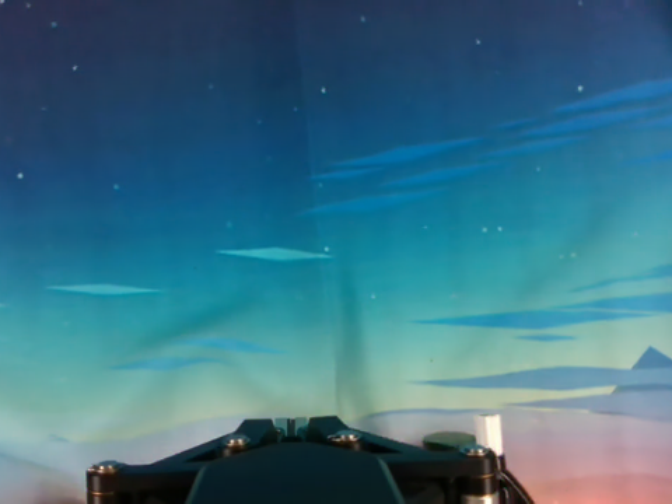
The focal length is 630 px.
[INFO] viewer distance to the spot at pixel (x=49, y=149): 34.8 cm
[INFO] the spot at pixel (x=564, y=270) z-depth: 36.9 cm
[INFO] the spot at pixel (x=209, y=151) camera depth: 35.5 cm
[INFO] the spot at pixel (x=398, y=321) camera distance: 36.2 cm
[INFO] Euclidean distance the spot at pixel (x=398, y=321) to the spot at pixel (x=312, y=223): 7.4 cm
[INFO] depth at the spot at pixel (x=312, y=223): 35.9 cm
